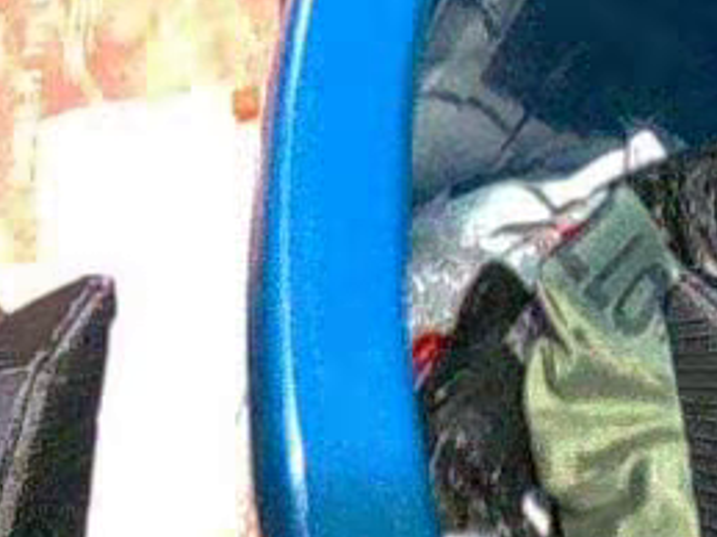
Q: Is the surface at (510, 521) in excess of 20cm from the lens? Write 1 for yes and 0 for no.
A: 1
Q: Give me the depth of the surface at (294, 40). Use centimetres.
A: 12.5
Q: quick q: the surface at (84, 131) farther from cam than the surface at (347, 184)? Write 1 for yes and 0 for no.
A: 1
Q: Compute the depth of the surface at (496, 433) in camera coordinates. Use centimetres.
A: 32.1
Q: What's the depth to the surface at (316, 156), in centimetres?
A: 12.0
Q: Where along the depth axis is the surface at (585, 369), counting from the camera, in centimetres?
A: 31.9
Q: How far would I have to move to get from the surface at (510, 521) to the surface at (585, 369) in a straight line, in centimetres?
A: 4.7
